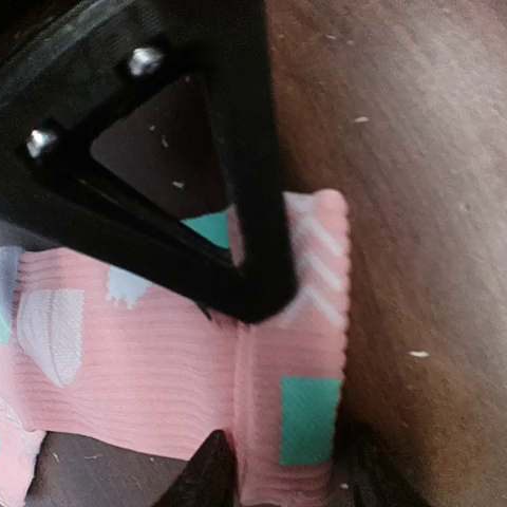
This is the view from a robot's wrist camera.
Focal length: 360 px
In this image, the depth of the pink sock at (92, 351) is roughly 11.5 centimeters.
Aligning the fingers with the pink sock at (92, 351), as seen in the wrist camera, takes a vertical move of 1.0 centimeters up.
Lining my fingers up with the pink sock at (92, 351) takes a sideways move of 7.4 centimeters to the left.
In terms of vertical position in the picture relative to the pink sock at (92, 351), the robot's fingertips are further down.
